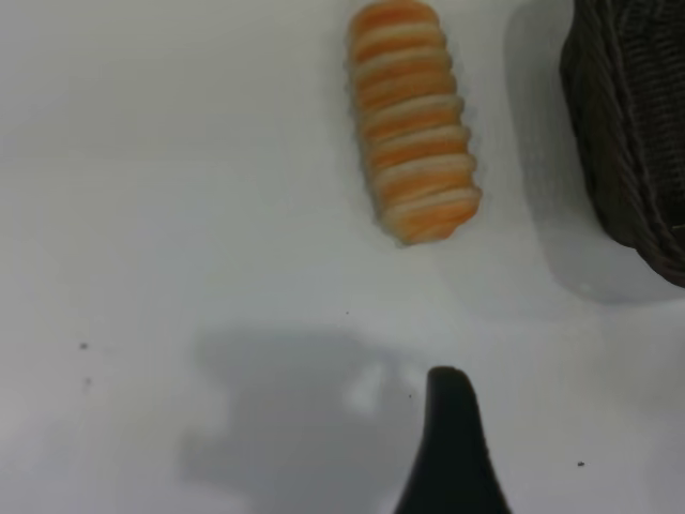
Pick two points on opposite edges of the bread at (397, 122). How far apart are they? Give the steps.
Actual size ≈ 6.5 cm
Edge pixels: (356, 131), (462, 109)
Size in pixels = √((462 - 356)² + (131 - 109)²) = 108 px
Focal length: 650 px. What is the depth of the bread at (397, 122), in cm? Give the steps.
Distance = focal length × actual size / size in pixels = 650 × 6.5 / 108 = 39.1 cm
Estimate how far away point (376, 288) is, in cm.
40.0
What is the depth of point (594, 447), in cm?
39.4
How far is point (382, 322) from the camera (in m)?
0.40
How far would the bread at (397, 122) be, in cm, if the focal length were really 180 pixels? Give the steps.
Distance = focal length × actual size / size in pixels = 180 × 6.5 / 108 = 10.8 cm
